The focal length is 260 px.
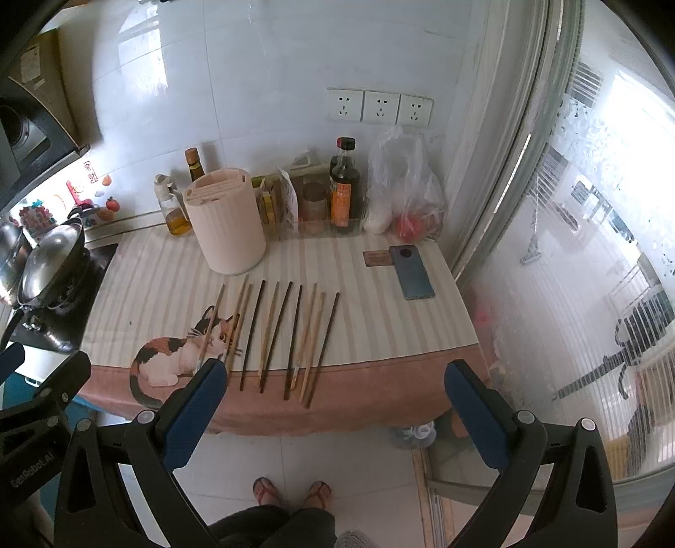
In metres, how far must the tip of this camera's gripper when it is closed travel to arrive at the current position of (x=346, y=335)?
0.342

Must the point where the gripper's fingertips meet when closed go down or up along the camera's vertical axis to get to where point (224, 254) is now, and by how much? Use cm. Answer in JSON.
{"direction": "up", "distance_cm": 9.9}

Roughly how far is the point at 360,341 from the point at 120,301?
57.9 centimetres

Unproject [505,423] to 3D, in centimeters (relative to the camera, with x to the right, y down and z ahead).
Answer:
(5.6, 4.5, 6.3)

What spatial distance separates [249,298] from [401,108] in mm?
541

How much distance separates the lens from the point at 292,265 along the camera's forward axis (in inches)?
22.04

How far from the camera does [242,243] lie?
1.596 ft

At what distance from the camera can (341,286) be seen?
53.1cm

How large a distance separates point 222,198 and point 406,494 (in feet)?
4.036

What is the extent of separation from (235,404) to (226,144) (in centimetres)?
55.7

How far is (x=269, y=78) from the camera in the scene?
39.7cm

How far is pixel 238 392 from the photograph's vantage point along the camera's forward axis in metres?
0.393

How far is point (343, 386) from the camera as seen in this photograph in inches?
16.11

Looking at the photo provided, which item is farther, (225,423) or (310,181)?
(310,181)

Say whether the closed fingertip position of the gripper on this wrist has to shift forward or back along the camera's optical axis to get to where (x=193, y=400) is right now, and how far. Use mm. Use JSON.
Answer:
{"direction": "back", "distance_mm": 50}

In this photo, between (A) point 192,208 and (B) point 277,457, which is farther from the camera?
(B) point 277,457

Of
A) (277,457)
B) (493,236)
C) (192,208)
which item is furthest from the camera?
(277,457)

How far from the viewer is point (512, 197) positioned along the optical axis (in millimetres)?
445

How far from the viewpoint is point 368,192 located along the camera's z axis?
532 millimetres

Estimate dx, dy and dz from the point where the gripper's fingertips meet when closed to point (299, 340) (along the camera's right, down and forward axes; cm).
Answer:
(-6.5, 6.2, 32.8)

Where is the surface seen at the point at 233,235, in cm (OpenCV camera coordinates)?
(-19.2, -9.5, 46.0)

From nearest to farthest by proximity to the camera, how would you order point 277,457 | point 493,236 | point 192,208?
point 192,208 < point 493,236 < point 277,457

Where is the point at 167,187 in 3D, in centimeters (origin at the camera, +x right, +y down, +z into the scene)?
(-40.8, -23.9, 50.0)

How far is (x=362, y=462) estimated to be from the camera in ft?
2.965

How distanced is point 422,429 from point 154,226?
1146 mm

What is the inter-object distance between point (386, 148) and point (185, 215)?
0.506 metres
